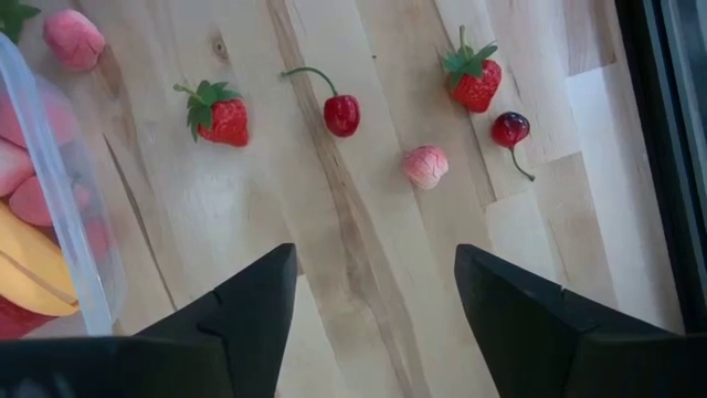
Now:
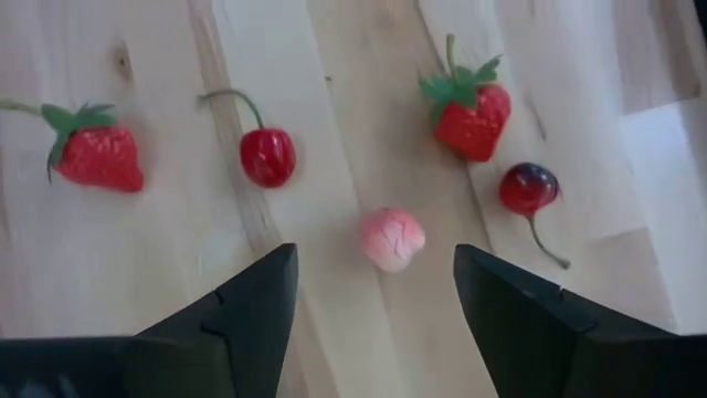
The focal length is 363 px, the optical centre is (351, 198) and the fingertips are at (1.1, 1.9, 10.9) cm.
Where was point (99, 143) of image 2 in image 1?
[231, 111]
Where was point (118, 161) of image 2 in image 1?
[240, 124]
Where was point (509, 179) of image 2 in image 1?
[498, 124]
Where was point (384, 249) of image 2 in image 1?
[427, 173]
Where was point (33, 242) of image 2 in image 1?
[169, 188]
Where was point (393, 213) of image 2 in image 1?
[430, 149]
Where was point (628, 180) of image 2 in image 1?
[570, 121]
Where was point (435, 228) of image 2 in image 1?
[451, 159]
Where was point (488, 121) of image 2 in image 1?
[489, 86]
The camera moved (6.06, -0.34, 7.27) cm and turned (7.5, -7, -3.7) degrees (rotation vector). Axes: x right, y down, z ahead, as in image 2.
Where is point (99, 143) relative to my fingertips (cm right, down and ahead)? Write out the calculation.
Match in image 1: (231, 111)
Lens distortion: small
Corrected for the turn = (231, 111) rotated by (-7.5, 7, 3.7) degrees = (285, 156)
Shift in x = 285 - 99 = 186 px
Pixels from centre = 285 - 351 = -66 px
Depth = (focal length * move right - pixels from centre * move ahead) / shift = (363 * 6.06 - (-66) * 7.27) / 186 = (2199.78 - (-479.82)) / 186 = 2679.6 / 186 = 14.4 cm
Right of the camera = (x - centre x) * depth / focal length = (99 - 351) * 14.4 / 363 = -10.0 cm
Down from the camera = (y - centre y) * depth / focal length = (143 - 198) * 14.4 / 363 = -2.2 cm
From the fingertips = (right, down, depth) - fingertips = (-10.0, -2.2, 14.4) - (1.1, 1.9, 10.9) = (-11.1, -4.1, 3.5) cm
Between the fingers? no
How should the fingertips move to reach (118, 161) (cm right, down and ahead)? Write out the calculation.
Match in image 1: (240, 124)
Lens distortion: small
Corrected for the turn = (240, 124) rotated by (-7.5, 7, 3.7) degrees = (292, 169)
Shift in x = 292 - 118 = 174 px
Pixels from centre = 292 - 351 = -59 px
Depth = (focal length * move right - pixels from centre * move ahead) / shift = (363 * 6.06 - (-59) * 7.27) / 174 = (2199.78 - (-428.93)) / 174 = 2628.71 / 174 = 15.1 cm
Right of the camera = (x - centre x) * depth / focal length = (118 - 351) * 15.1 / 363 = -9.7 cm
Down from the camera = (y - centre y) * depth / focal length = (161 - 198) * 15.1 / 363 = -1.5 cm
From the fingertips = (right, down, depth) - fingertips = (-9.7, -1.5, 15.1) - (1.1, 1.9, 10.9) = (-10.8, -3.4, 4.2) cm
Between the fingers? no
